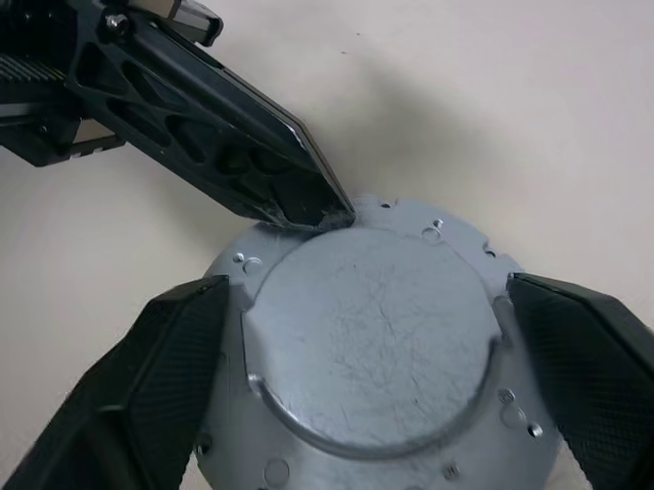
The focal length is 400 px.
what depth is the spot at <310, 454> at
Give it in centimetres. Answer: The depth is 7.6 centimetres.
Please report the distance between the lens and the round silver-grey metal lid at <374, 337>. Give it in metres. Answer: 0.088 metres, roughly.
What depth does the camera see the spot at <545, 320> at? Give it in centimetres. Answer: Around 8.1 centimetres.
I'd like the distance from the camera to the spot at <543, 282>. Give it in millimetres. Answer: It's 84 millimetres away.
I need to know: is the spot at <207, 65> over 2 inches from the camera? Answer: Yes
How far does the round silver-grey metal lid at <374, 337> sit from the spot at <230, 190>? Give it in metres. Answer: 0.052 metres
